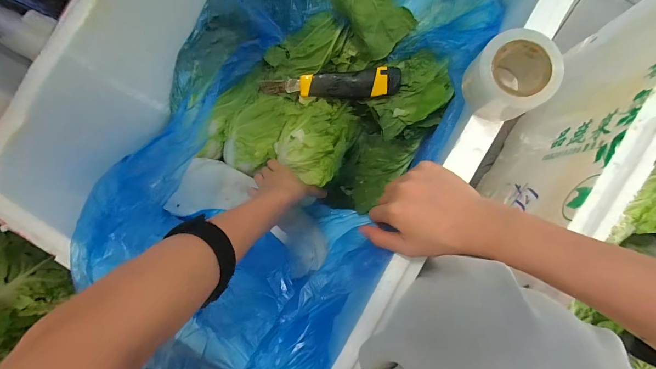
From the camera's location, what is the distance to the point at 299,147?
45.8 centimetres

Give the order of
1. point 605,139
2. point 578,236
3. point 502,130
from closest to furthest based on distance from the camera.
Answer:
point 578,236 < point 605,139 < point 502,130

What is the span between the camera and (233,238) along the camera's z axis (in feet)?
0.88

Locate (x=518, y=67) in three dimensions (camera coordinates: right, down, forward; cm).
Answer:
(17.4, -10.7, 28.6)

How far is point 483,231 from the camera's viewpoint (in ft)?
0.82

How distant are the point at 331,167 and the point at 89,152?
296mm

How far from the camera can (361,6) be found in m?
0.41

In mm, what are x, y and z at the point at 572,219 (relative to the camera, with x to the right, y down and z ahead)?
(226, 33, 289)

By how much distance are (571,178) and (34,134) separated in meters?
0.55

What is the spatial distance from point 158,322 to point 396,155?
398 mm

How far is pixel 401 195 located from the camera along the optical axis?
26.7 cm

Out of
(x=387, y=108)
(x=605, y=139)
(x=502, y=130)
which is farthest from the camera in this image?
(x=502, y=130)

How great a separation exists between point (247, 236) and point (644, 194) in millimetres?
446

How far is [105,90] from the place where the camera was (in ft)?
1.21

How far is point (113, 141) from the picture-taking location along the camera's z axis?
0.39 m

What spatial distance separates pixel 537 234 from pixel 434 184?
8.4 cm

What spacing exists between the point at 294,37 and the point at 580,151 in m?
0.39

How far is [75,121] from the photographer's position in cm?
34.7

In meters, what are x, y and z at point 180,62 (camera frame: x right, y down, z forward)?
(-0.220, -0.180, 0.464)

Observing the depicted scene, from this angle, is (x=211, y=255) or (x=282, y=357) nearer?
(x=211, y=255)

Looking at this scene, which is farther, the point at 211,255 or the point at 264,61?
the point at 264,61

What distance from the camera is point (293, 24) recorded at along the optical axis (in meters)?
0.43

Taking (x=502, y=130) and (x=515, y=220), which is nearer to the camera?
(x=515, y=220)
